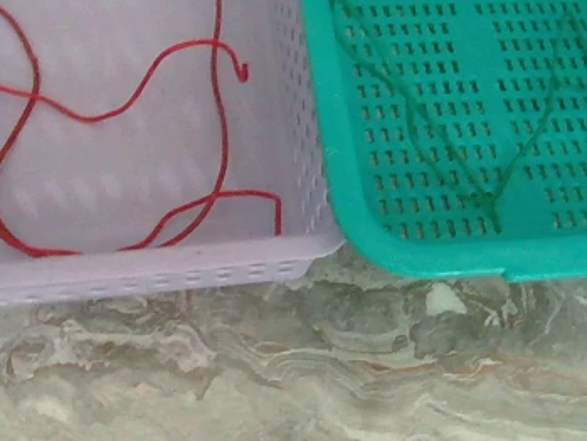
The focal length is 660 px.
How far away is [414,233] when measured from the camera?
36.3 centimetres

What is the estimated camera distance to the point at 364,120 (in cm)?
38.6

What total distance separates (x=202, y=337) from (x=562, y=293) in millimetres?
194

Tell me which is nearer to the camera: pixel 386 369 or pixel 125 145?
pixel 386 369

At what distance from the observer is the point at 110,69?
0.383 metres

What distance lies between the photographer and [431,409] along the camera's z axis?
1.098 ft

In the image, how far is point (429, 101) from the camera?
15.60 inches

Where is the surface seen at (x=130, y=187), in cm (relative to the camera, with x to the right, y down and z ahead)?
(-8.9, -1.8, 35.8)

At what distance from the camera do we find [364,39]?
0.409 meters

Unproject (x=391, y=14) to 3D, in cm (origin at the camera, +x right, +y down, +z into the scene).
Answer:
(6.4, -13.4, 41.9)

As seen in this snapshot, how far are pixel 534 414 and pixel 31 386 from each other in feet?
0.804

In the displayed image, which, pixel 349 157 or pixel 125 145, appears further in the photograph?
pixel 125 145

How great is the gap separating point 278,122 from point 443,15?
139mm

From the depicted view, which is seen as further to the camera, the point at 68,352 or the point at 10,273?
the point at 68,352

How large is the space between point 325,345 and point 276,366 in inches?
1.05

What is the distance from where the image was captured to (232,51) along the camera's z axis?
393 mm

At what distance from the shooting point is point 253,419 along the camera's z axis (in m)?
0.324
